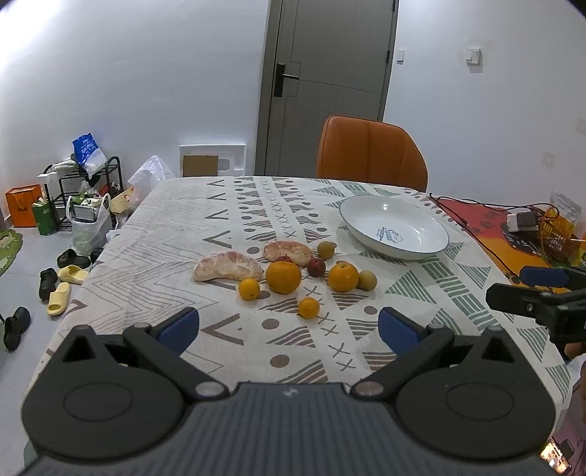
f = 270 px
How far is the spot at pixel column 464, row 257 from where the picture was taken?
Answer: 44.5cm.
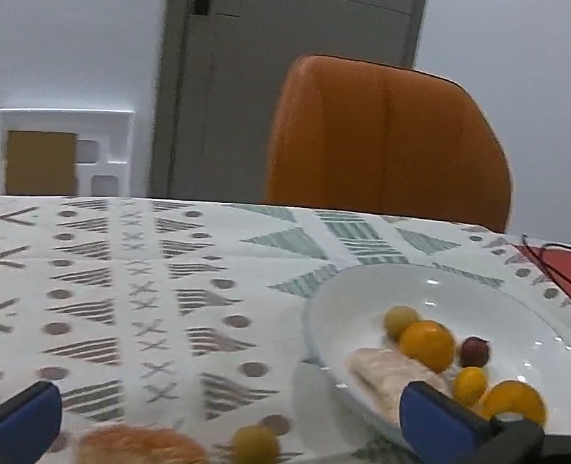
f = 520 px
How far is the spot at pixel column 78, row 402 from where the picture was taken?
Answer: 25.4cm.
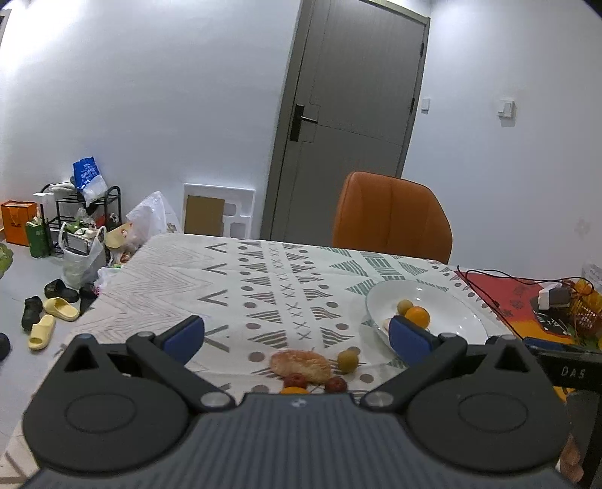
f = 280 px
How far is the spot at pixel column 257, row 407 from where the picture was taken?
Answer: 5.5cm.
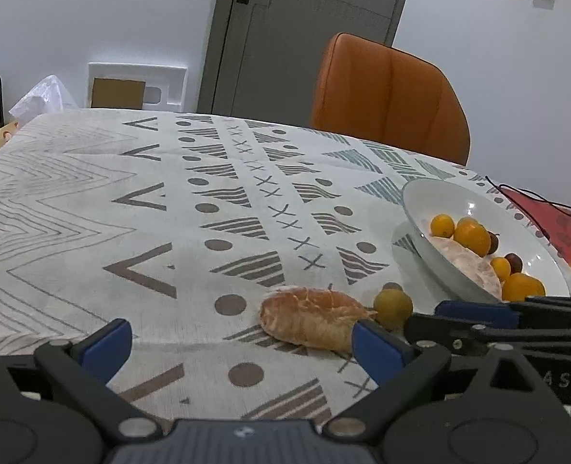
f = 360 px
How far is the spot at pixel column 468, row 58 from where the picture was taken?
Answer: 114.7cm.
